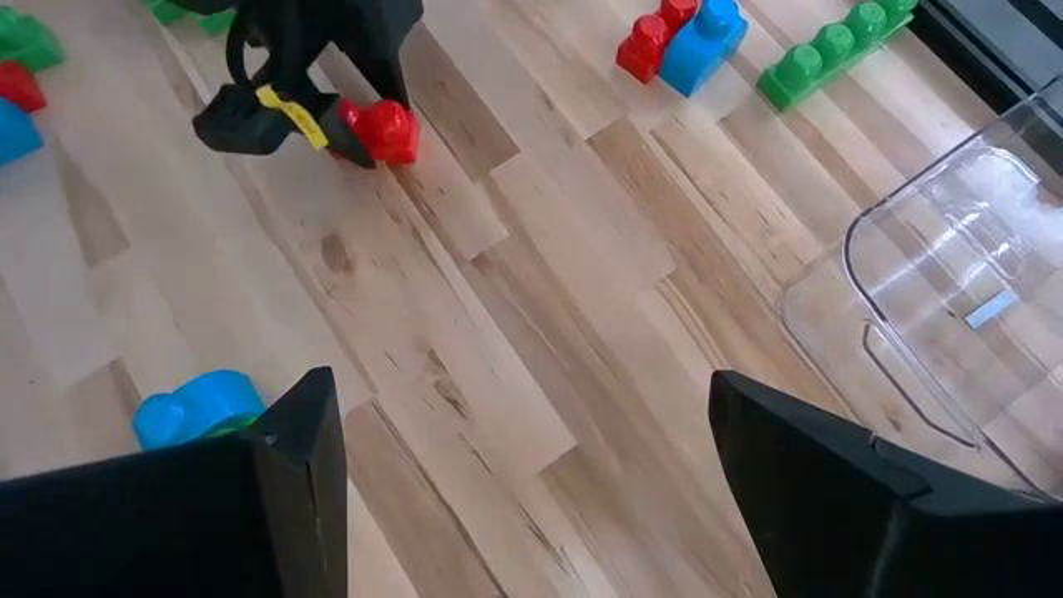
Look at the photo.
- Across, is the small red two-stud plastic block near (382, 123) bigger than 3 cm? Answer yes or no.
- yes
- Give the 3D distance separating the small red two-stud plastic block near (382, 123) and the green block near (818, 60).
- 30.8 cm
